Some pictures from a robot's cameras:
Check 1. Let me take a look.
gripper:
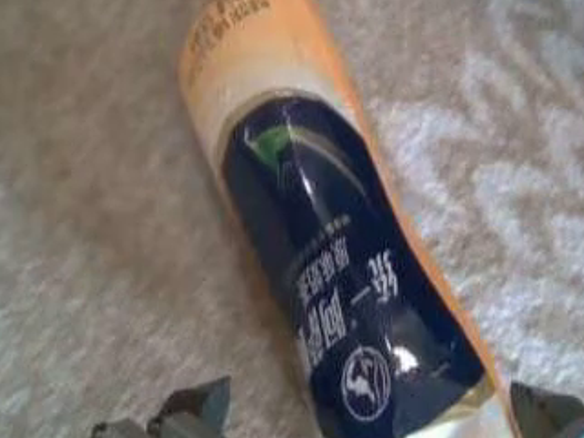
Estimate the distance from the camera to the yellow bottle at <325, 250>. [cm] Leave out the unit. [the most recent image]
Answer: 19.6
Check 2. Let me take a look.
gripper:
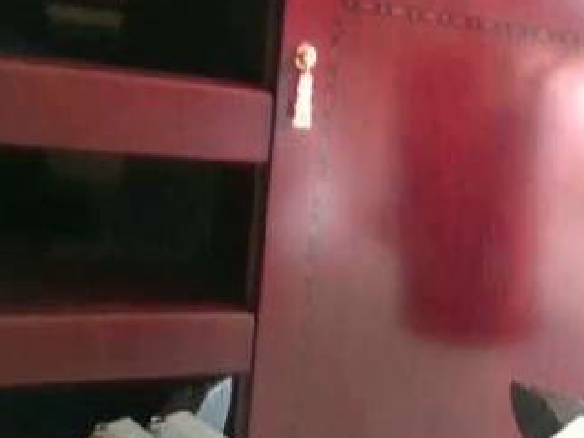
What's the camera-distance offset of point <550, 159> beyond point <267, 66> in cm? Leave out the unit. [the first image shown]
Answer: 8.8
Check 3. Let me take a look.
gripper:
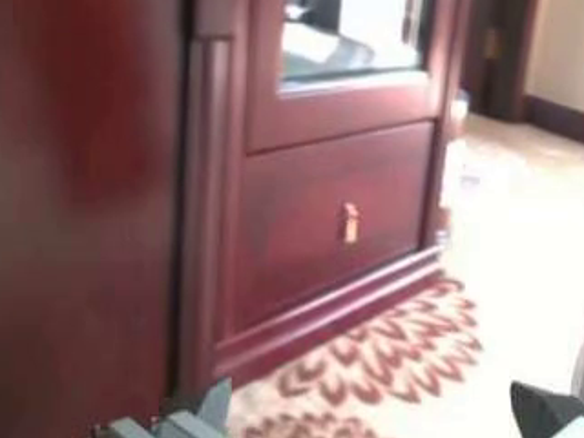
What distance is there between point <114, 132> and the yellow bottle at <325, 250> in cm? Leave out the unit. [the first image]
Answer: 13.7
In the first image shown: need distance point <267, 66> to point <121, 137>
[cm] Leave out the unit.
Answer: 9.9
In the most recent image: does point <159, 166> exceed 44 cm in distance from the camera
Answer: yes
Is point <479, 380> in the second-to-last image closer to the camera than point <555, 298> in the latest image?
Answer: yes
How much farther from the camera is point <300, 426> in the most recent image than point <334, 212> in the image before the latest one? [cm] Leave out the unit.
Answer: 34.0
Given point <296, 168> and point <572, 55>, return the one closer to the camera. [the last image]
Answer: point <296, 168>
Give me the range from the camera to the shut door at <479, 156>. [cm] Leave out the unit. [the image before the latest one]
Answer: 56.1
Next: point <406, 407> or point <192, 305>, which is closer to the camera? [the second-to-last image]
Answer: point <192, 305>
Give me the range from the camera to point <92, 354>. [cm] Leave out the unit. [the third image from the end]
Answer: 23.9
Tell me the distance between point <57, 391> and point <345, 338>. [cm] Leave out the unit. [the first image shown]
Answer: 11.6
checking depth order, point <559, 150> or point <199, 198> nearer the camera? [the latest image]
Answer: point <199, 198>
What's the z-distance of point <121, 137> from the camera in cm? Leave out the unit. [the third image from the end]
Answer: 28.6
